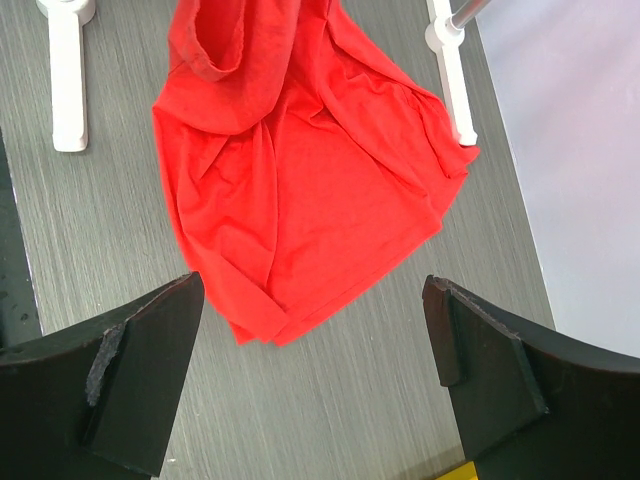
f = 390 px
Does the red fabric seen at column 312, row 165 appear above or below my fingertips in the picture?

Above

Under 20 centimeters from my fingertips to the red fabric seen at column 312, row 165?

No

